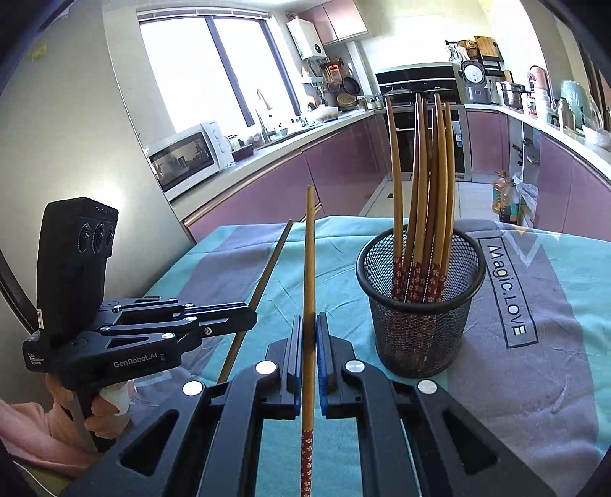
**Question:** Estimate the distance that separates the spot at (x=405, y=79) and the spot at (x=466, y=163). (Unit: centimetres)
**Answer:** 104.5 centimeters

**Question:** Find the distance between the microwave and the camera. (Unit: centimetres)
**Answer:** 76.2 centimeters

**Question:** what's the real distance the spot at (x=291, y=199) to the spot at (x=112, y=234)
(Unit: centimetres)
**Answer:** 96.9 centimeters

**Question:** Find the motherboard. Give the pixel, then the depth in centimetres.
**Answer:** I'd need a view that shows the motherboard, and this one doesn't.

